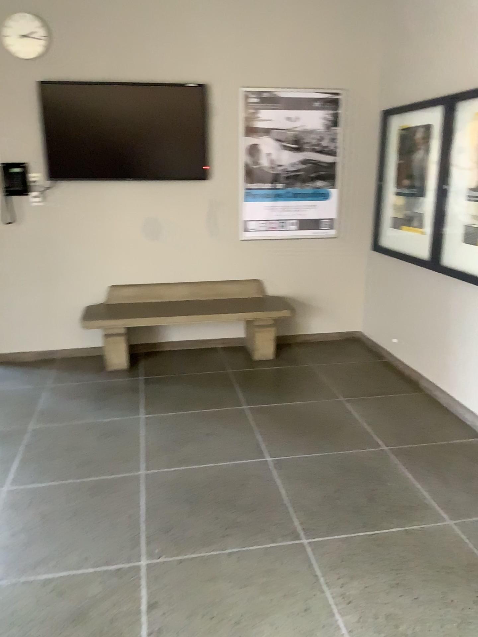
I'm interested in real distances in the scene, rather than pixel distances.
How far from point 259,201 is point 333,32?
4.88 ft

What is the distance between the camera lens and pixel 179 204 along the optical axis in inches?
176

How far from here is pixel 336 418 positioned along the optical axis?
11.2 ft

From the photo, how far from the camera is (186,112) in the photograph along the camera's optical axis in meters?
4.25

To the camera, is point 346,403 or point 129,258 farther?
point 129,258

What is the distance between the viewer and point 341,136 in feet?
14.9

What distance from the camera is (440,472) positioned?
2771 millimetres

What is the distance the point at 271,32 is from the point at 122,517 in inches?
148

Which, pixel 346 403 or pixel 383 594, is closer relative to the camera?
pixel 383 594

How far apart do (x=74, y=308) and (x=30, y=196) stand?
0.98 metres

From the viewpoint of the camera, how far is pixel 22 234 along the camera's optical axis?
430 centimetres

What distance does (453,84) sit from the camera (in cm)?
333

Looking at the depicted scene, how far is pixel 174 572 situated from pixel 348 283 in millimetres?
3363

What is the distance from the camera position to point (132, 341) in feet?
15.0

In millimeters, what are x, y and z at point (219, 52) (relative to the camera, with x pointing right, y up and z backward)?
(-151, 2067, -4227)

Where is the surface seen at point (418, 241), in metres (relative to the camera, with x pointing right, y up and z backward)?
(1.30, 0.51, -3.83)

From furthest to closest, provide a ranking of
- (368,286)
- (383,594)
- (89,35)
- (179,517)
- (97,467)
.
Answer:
(368,286), (89,35), (97,467), (179,517), (383,594)

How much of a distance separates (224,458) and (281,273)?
224 centimetres

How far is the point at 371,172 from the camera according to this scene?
15.3 feet

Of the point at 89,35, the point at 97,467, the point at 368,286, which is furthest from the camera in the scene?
the point at 368,286

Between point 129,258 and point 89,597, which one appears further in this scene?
point 129,258

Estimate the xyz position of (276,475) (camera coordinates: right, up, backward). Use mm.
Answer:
(200, -855, -2768)

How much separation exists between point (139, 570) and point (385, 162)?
3.45 metres
